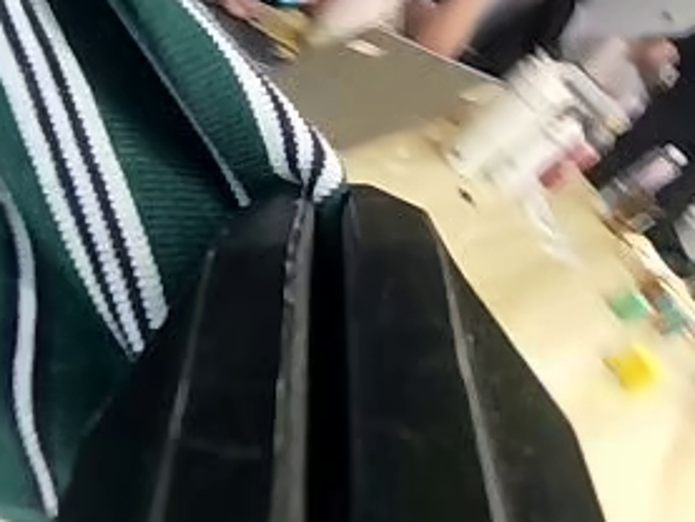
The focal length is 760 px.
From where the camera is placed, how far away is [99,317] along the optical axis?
9.7cm

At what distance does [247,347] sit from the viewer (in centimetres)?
6.4

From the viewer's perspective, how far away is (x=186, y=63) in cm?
9.1

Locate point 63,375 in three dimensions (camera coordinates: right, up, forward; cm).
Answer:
(-3.9, -1.6, 10.5)

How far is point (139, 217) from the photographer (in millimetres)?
94

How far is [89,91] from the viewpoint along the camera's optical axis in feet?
0.300

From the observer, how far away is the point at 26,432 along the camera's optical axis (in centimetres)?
11.3

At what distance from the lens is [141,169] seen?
9.3 cm

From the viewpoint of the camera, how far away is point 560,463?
6.4 cm

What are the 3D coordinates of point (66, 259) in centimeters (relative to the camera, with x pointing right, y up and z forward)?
(-3.6, 0.0, 9.6)

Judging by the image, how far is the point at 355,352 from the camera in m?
0.066

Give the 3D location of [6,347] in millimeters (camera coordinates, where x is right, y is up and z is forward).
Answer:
(-49, -12, 109)
